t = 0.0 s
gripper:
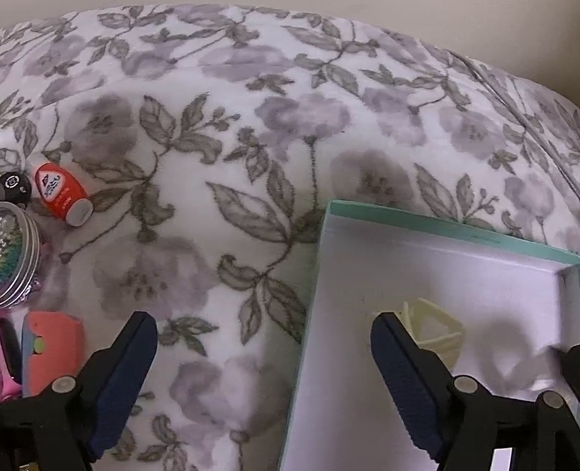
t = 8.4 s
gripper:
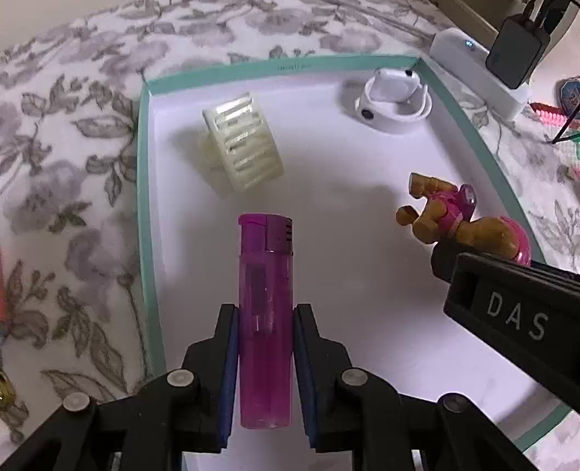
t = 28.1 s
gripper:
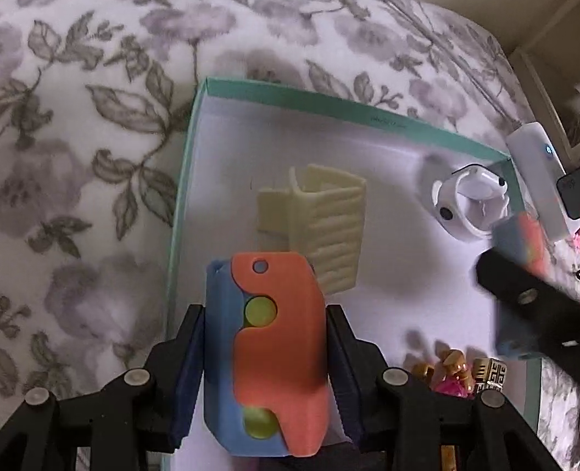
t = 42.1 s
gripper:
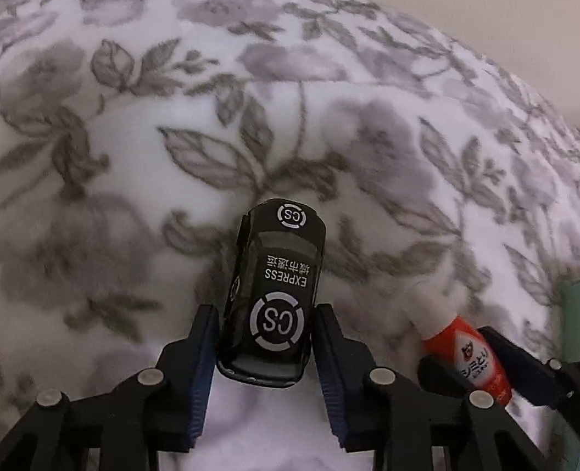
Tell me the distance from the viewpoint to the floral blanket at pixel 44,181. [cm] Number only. 12.6
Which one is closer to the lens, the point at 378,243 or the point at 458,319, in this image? point at 458,319
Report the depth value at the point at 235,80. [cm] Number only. 17.2
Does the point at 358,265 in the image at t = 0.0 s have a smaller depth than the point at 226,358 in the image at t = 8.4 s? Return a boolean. false
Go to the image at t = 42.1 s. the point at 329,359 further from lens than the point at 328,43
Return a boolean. false
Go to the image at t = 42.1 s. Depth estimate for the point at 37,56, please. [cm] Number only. 14.7
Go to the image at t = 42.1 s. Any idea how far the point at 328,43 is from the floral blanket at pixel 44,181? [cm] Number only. 19.7
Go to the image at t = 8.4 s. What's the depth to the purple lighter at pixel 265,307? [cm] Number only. 11.4
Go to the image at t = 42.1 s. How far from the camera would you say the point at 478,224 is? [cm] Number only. 18.4
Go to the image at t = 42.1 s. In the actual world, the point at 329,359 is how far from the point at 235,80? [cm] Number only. 15.1
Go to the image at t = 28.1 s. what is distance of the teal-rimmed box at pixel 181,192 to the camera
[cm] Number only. 13.3
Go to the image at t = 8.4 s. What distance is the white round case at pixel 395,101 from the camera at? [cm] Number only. 25.6
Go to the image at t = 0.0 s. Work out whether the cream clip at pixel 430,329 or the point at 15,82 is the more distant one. point at 15,82
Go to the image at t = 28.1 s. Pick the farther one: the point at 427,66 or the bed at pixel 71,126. point at 427,66
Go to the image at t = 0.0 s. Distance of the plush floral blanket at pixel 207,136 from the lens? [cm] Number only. 22.7
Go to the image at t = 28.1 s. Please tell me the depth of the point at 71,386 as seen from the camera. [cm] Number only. 12.1
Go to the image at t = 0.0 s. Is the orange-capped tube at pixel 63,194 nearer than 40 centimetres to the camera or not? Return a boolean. true
